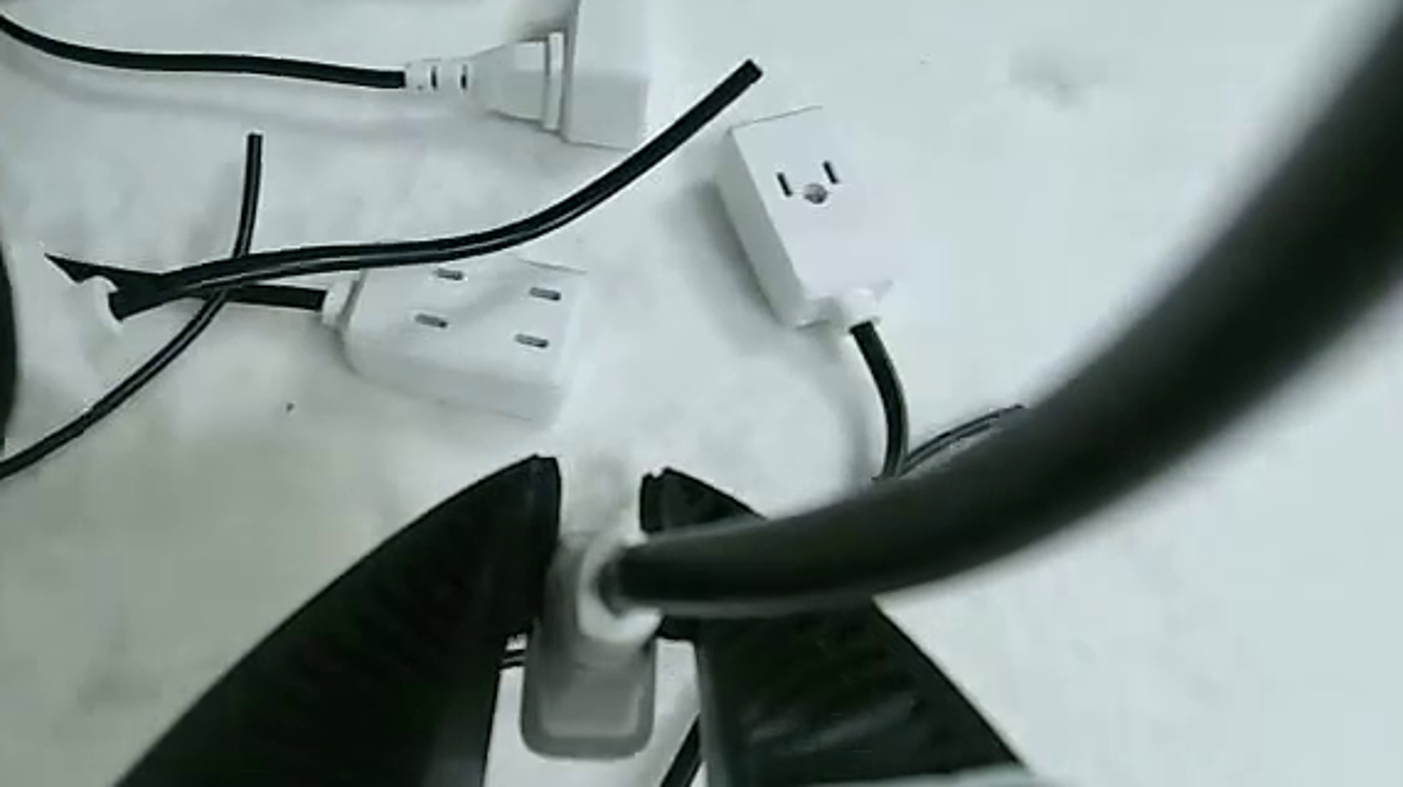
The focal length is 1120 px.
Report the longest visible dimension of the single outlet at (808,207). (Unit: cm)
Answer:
about 5.5 centimeters
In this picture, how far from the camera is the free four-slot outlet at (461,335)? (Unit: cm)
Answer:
about 23.3 centimeters
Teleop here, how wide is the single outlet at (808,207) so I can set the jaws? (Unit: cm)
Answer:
about 3.3 centimeters
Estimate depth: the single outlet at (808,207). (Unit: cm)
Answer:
about 25.8 centimeters
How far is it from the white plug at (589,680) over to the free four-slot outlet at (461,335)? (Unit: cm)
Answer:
about 12.1 centimeters
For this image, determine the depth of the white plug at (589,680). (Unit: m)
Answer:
about 0.120 meters
